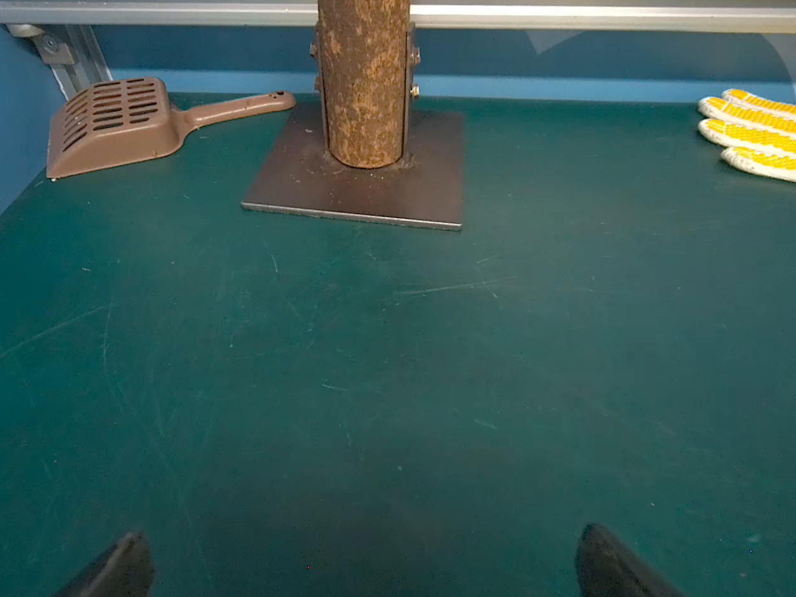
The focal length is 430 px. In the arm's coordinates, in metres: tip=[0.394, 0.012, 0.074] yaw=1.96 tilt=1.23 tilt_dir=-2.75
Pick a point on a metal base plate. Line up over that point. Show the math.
Metal base plate: at (411, 192)
Spot straight below the gripper: (367, 583)
Error right in the picture ≈ 0.029 m
Error up in the picture ≈ 0.200 m
Picture right, in the arm's axes = (cos(yaw), sin(yaw)) = (cos(1.96), sin(1.96)) = (-0.379, 0.925)
Picture up, in the arm's axes = (-sin(yaw), cos(yaw)) = (-0.925, -0.379)
Move = error right × picture right + error up × picture up = 0.029 × (-0.379, 0.925) + 0.200 × (-0.925, -0.379) = (-0.196, -0.049) m
New position = tip + move = (0.394, 0.012) + (-0.196, -0.049) = (0.198, -0.037) m
Distance to move = √((-0.196)² + (-0.049)²) = 0.202 m
Lined up before the move (within 0.02 m)? 0.202 ≥ 0.02, so no
